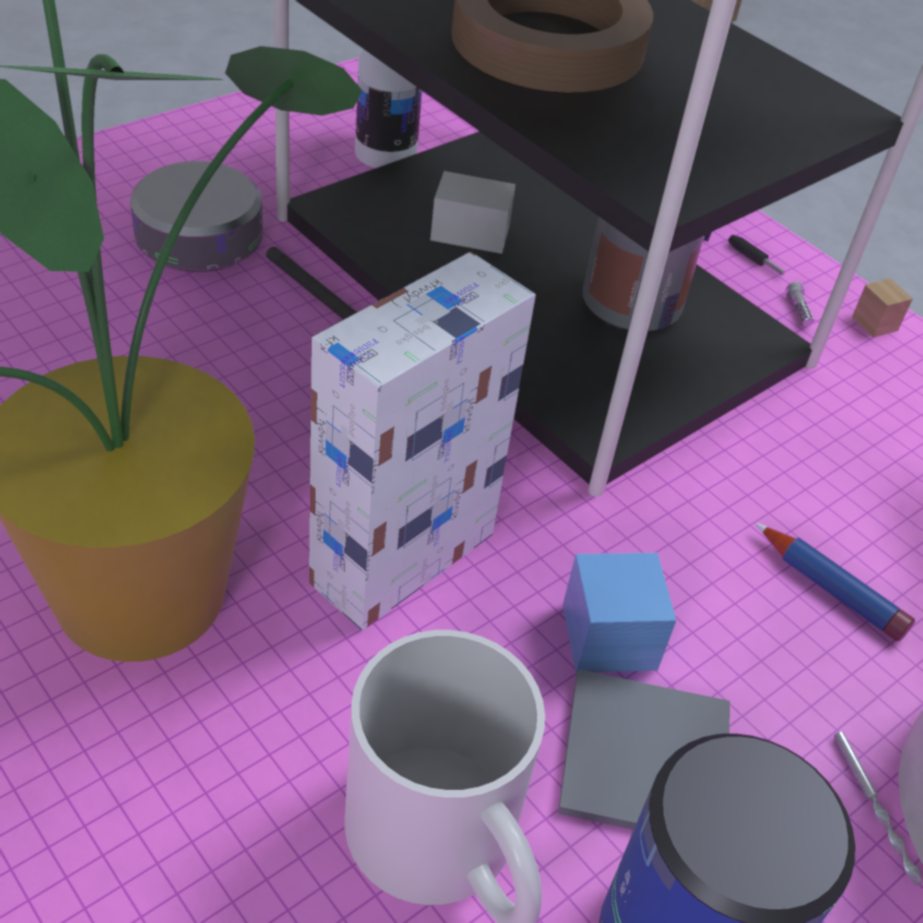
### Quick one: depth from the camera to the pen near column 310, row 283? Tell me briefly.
I'd say 775 millimetres.

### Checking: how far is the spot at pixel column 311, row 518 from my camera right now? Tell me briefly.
Around 579 millimetres.

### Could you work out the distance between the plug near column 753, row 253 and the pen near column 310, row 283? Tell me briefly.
315 millimetres

